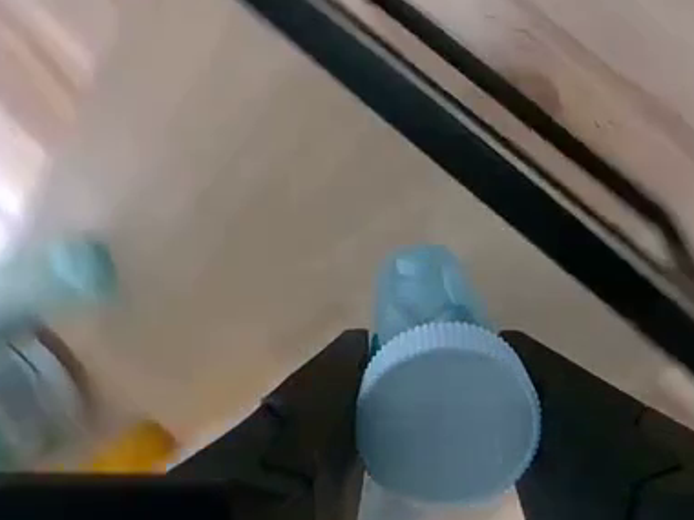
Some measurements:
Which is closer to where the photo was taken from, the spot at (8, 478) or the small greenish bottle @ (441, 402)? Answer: the spot at (8, 478)
